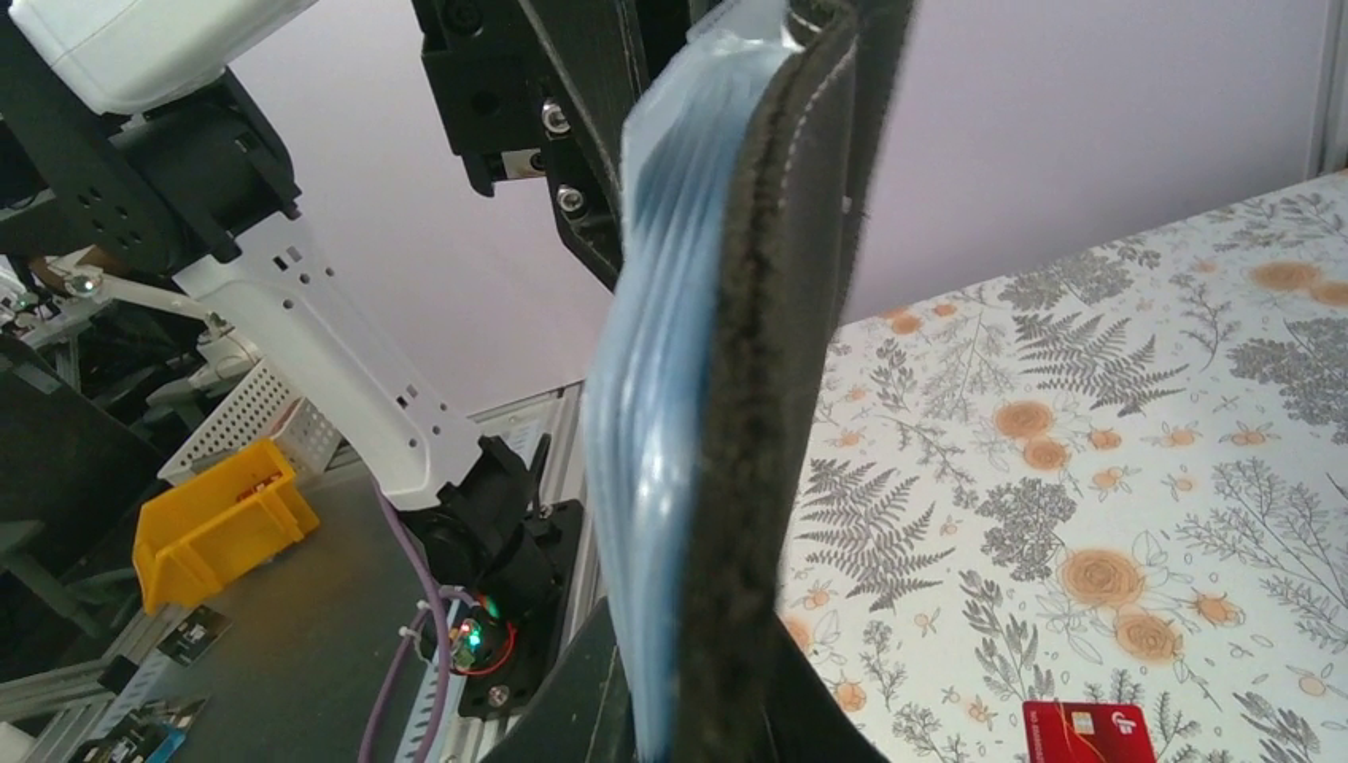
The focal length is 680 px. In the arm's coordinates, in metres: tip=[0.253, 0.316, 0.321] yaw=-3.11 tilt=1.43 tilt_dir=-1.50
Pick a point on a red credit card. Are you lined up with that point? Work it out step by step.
Red credit card: at (1078, 732)
Spot straight below the gripper: below the image
Offset right in the image: about 0.098 m
Offset up in the image: about 0.130 m
Image right, in the arm's axes = (cos(yaw), sin(yaw)) = (cos(-3.11), sin(-3.11)) = (-1.000, -0.032)
Image up, in the arm's axes = (-sin(yaw), cos(yaw)) = (0.032, -1.000)
Move = offset right * image right + offset up * image up = 0.098 * (-1.000, -0.032) + 0.130 * (0.032, -1.000) = (-0.094, -0.133) m
Target = tip + move = (0.253, 0.316) + (-0.094, -0.133) = (0.159, 0.183) m
Distance to move = sqrt((-0.094)^2 + (-0.133)^2) = 0.163 m
Lined up (within 0.02 m)? 0.163 >= 0.02, so no
